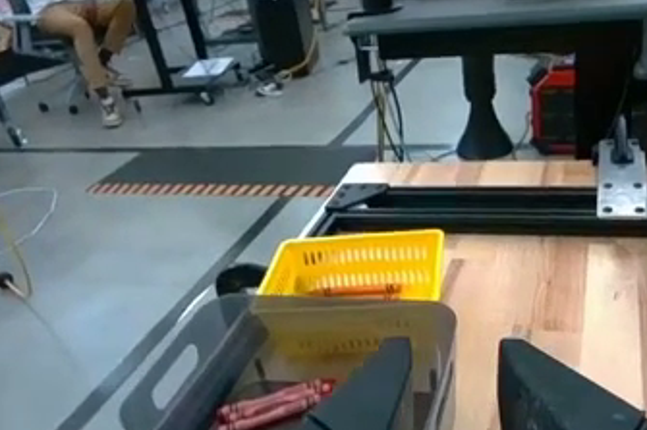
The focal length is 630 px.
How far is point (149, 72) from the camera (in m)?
4.663
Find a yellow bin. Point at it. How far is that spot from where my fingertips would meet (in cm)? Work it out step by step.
Where the fingertips would meet: at (457, 365), depth ≈ 11.0 cm
Yellow bin: at (352, 267), depth ≈ 59.2 cm
Ahead = object depth − fingertip depth = 59.2 − 11.0 = 48.2 cm
Right of the fingertips ≈ -5.5 cm
Down from the fingertips ≈ -0.9 cm
Total distance = √(ahead² + right² + down²) = √(48.2² + (-5.5)² + (-0.9)²) = 48.5 cm
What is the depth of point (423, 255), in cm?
56.7
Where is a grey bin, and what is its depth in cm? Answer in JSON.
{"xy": [281, 376], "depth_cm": 50.7}
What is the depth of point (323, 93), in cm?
403.1
